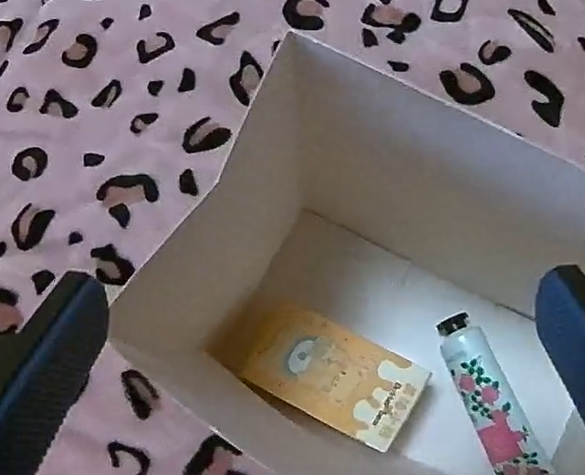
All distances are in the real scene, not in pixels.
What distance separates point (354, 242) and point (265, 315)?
7.2 cm

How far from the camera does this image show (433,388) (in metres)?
0.30

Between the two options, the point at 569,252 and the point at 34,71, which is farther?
the point at 34,71

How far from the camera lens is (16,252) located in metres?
0.33

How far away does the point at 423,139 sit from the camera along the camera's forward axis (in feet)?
0.58

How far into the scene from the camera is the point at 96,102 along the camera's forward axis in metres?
0.37

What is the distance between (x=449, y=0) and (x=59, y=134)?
0.30 meters

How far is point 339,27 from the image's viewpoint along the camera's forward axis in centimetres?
36.8

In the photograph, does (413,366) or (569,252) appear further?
(413,366)

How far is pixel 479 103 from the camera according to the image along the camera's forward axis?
0.34m

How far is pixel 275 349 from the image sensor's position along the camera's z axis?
0.26m

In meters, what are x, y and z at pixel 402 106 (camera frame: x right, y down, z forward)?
(0.033, -0.039, 0.163)

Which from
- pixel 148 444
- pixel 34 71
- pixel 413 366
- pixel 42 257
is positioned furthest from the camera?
pixel 34 71

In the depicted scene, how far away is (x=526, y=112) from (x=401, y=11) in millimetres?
116

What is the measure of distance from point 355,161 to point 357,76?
0.216 ft

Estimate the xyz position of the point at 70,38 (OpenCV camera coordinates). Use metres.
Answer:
(-0.178, -0.150, 0.400)

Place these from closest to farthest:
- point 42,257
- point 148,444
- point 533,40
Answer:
point 148,444 < point 42,257 < point 533,40

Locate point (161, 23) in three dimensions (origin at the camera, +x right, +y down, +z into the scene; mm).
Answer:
(-102, -158, 395)

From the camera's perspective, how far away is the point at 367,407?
0.26m

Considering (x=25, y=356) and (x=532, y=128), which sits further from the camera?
(x=532, y=128)

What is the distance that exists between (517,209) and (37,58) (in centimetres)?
37.4

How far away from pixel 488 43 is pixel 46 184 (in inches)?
12.60

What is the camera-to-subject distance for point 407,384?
0.26 meters
